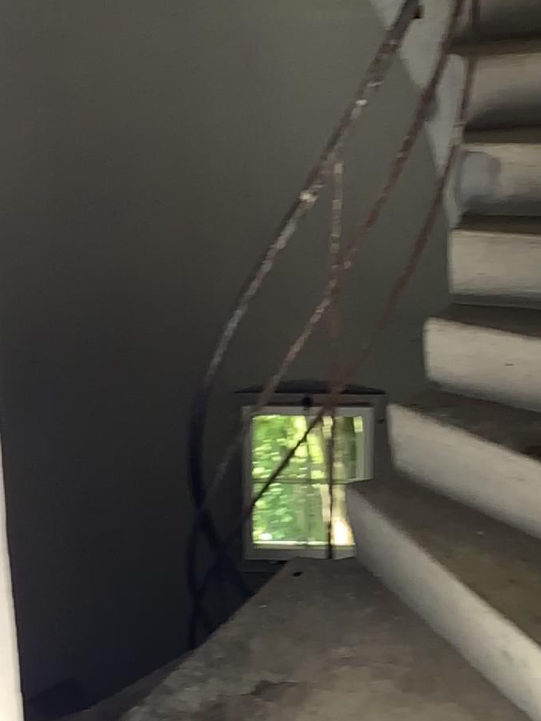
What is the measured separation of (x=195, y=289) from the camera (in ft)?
15.1

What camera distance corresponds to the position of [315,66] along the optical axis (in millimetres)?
4420

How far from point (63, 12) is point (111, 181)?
0.59 meters

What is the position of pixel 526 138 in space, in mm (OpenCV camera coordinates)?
(636, -550, 3165)

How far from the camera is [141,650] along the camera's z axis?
4956mm

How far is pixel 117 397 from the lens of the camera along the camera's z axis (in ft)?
15.2

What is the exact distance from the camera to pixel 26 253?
4252 millimetres

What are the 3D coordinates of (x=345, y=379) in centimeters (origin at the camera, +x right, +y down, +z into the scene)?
(28, 7, 472)

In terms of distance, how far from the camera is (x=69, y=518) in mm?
4622

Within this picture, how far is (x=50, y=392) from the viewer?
14.5 feet

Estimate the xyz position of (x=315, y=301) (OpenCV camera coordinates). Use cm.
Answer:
(16, -22, 467)

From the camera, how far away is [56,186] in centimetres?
424

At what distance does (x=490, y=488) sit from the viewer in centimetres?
285

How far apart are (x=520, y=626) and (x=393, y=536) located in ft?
1.75
